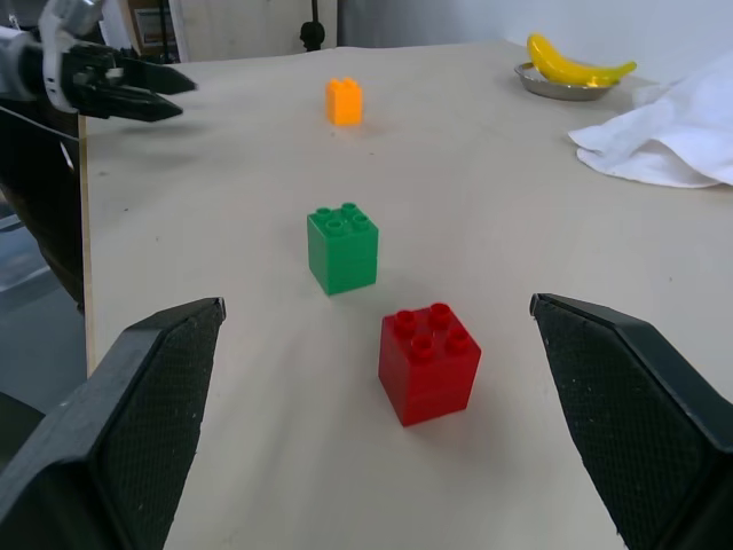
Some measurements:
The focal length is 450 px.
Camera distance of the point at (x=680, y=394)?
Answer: 6.1cm.
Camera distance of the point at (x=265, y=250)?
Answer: 29.3cm.
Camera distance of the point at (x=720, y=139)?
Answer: 36.9cm.
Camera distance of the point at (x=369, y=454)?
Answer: 17.8cm.
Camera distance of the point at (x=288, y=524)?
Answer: 15.5cm.
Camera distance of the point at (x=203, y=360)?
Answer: 8.8cm.
